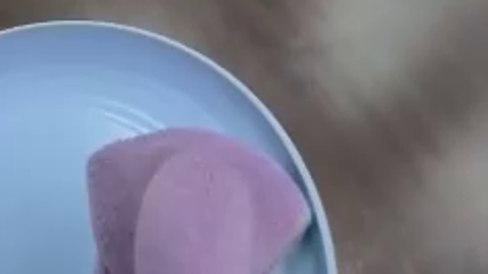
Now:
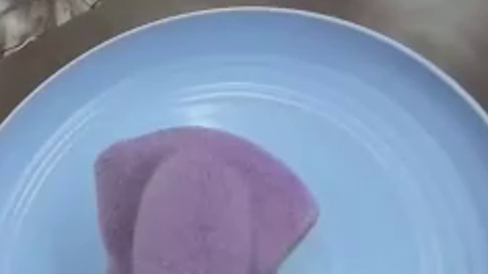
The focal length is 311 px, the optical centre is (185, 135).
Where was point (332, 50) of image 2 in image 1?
[187, 79]
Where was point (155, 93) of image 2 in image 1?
[23, 94]
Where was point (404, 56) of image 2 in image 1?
[247, 98]
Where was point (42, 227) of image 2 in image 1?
out of view
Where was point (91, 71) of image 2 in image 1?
out of view
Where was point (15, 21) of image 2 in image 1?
out of view
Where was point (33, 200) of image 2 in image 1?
out of view
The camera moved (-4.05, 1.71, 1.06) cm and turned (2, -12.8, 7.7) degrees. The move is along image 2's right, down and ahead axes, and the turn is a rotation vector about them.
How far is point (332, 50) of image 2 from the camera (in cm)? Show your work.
Same point in image 1: (187, 79)
Lens distortion: too large to triangulate
Estimated depth ≈ 14.5 cm
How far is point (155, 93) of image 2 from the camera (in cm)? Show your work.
Same point in image 1: (23, 94)
Lens distortion: too large to triangulate
Estimated depth ≈ 18.3 cm
